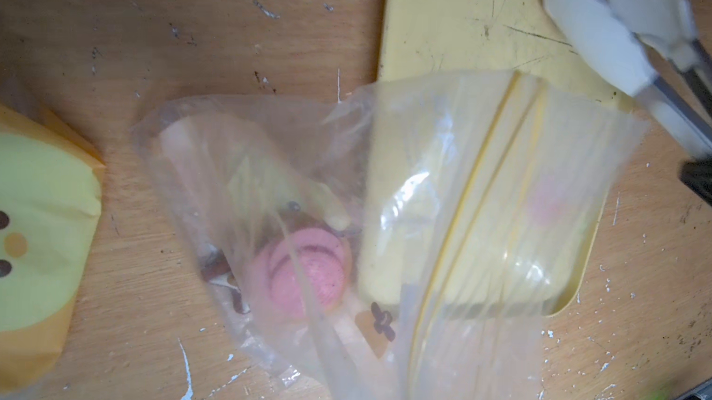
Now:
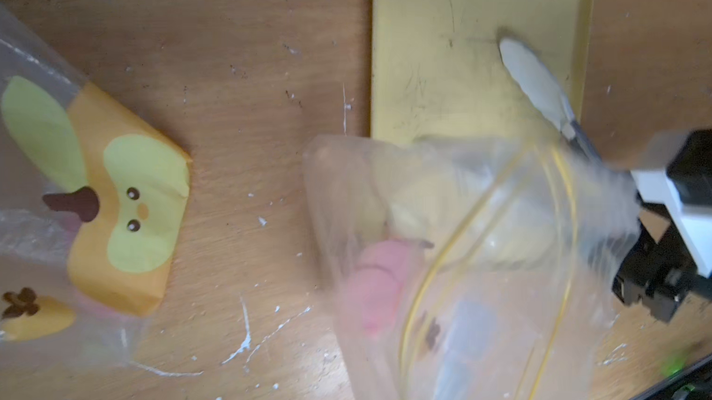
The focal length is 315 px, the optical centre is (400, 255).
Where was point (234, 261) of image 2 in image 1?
[172, 299]
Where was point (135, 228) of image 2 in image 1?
[2, 271]
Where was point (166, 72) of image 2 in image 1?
[61, 21]
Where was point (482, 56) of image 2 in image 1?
[524, 53]
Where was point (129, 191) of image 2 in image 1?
out of view
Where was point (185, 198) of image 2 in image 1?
[94, 217]
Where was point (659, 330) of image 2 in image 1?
[649, 370]
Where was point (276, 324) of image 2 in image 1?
[228, 375]
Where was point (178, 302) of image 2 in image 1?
[89, 351]
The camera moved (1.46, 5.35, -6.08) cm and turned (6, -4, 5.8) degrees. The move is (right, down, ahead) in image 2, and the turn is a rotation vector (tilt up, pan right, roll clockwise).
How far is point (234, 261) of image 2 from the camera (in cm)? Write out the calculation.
Match in image 1: (172, 299)
Lens distortion: small
With the camera's turn undone = (172, 299) rotated by (-6, 4, -5.8) degrees = (206, 352)
Shift in y = 352 - 261 = 91 px
Pixels from centre = 352 - 255 = 97 px
Depth = (focal length * move down - pixels from centre * move ahead) / shift = (315 * 5.35 - 97 * (-6.08)) / 91 = (1685.25 - (-589.76)) / 91 = 2275.01 / 91 = 25.0 cm
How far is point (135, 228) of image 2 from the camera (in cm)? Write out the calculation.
Match in image 1: (2, 271)
Lens distortion: small
With the camera's turn undone = (2, 271) rotated by (-6, 4, -5.8) degrees = (54, 338)
Shift in y = 338 - 228 = 110 px
Pixels from centre = 338 - 255 = 83 px
Depth = (focal length * move down - pixels from centre * move ahead) / shift = (315 * 5.35 - 83 * (-6.08)) / 110 = (1685.25 - (-504.64)) / 110 = 2189.89 / 110 = 19.9 cm
